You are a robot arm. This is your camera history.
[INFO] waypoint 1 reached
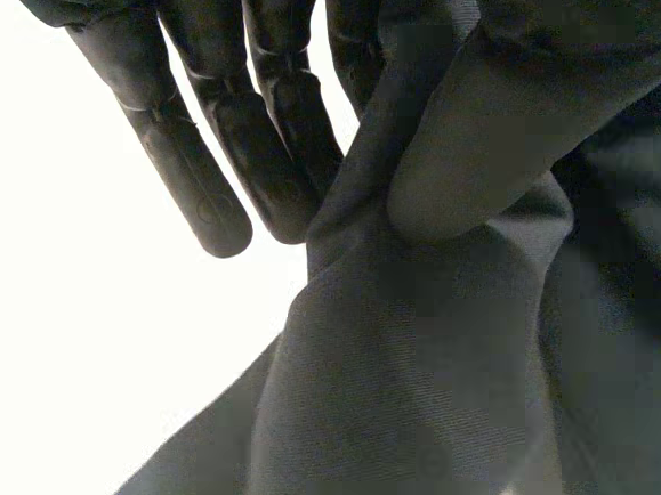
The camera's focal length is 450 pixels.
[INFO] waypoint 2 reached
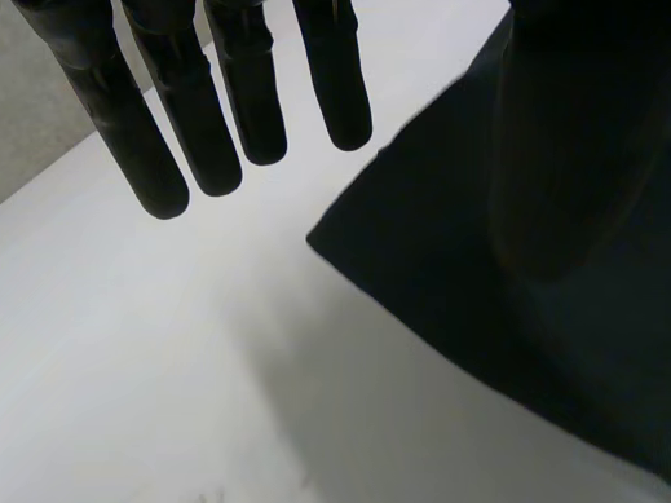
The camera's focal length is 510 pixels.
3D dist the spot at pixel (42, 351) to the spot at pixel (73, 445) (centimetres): 11.1
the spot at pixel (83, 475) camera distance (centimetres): 27.1
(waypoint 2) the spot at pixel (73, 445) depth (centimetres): 29.1
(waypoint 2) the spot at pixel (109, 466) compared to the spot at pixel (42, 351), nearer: spot at pixel (109, 466)
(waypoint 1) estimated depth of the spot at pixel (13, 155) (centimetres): 61.0
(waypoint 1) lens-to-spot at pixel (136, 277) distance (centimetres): 57.4
